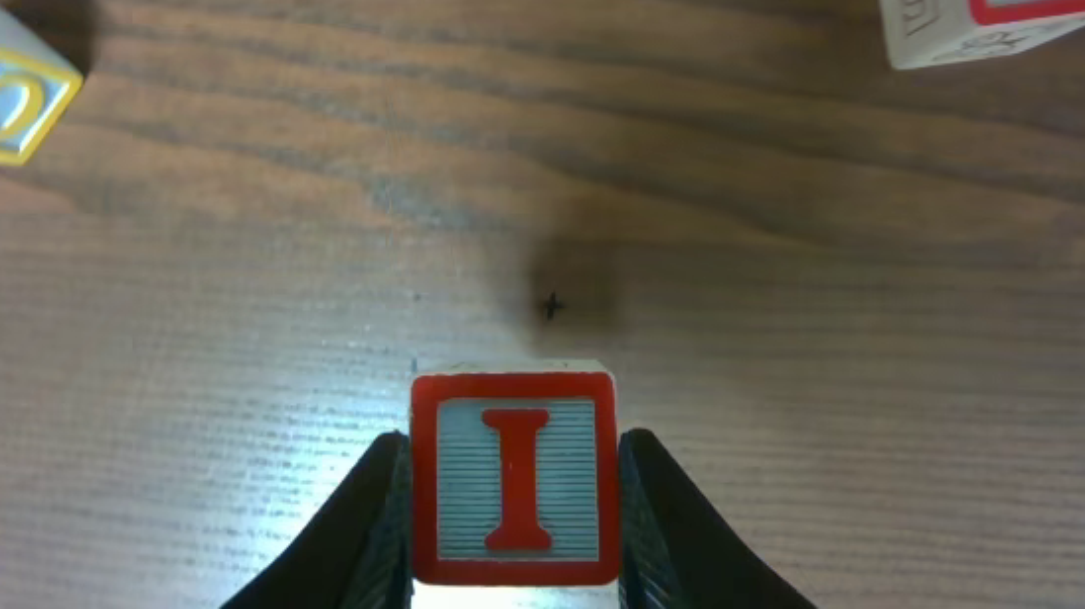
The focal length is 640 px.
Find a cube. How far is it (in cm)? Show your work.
Position in the image: (514, 422)
Endpoints: (414, 475), (616, 472)
Size in pixels = √((616 − 414)² + (475 − 472)²) = 202 px
Physical size ≈ 2.7 cm
Distance = focal length × physical size ÷ size in pixels = 640 × 2.7 ÷ 202 = 8.6 cm
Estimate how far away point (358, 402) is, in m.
0.162
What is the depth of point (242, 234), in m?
0.164
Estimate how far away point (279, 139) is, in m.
0.163
